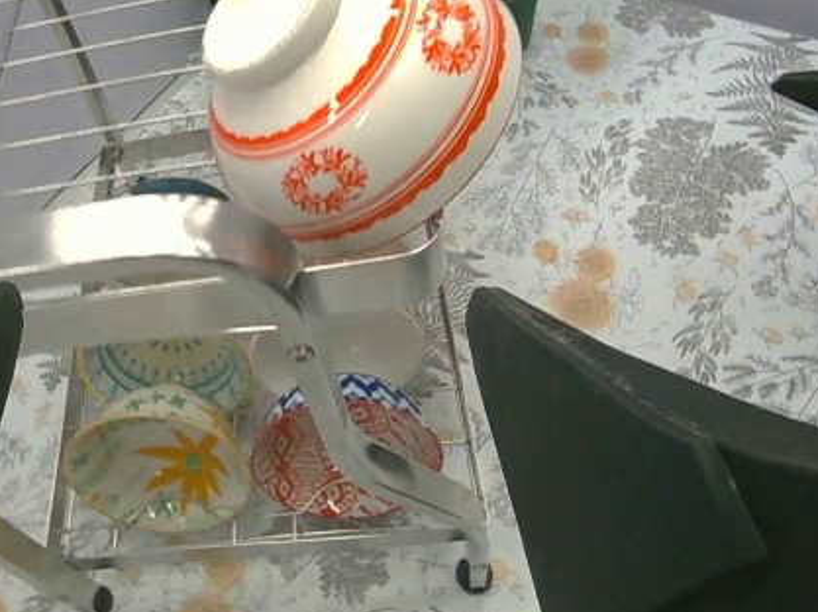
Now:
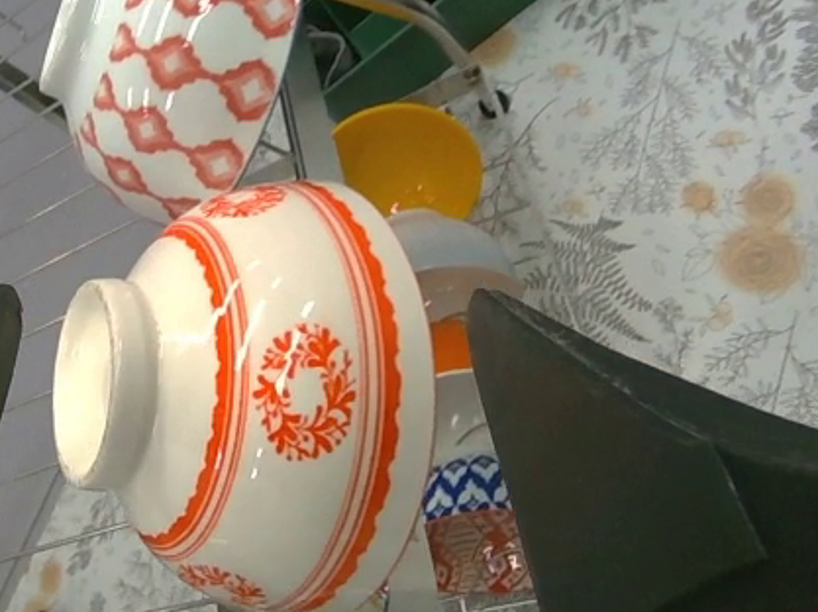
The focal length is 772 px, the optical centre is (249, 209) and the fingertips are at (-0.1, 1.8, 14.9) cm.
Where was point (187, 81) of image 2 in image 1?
out of view
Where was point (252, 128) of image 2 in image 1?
out of view
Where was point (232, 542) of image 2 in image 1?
[370, 122]
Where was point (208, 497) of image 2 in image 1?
[365, 82]
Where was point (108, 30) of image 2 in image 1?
out of view
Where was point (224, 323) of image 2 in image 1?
out of view
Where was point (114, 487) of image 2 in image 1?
[253, 89]
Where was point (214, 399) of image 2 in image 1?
[386, 19]
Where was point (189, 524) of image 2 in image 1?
[334, 108]
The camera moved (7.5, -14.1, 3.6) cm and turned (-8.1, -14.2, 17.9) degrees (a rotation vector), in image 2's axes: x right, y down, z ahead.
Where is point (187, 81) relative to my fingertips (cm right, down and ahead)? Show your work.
Match in image 1: out of view, so can't triangulate
Estimated depth ≈ 21.2 cm
Right of the camera = (x − centre x) × depth / focal length = (187 − 249) × 21.2 / 772 = -1.7 cm
Down from the camera = (y − centre y) × depth / focal length = (81 − 209) × 21.2 / 772 = -3.5 cm
Offset = (right, down, depth) − fingertips = (-1.7, -3.5, 21.2) − (-0.1, 1.8, 14.9) = (-1.6, -5.3, 6.3) cm
Is that point where the fingertips would close? no
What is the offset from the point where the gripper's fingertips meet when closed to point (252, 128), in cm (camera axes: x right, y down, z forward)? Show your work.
Match in image 1: out of view, so can't triangulate
Estimated depth ≈ 21.6 cm
Right of the camera = (x − centre x) × depth / focal length = (252 − 249) × 21.6 / 772 = 0.1 cm
Down from the camera = (y − centre y) × depth / focal length = (128 − 209) × 21.6 / 772 = -2.3 cm
Offset = (right, down, depth) − fingertips = (0.1, -2.3, 21.6) − (-0.1, 1.8, 14.9) = (0.2, -4.1, 6.7) cm
Is that point where the fingertips would close? no
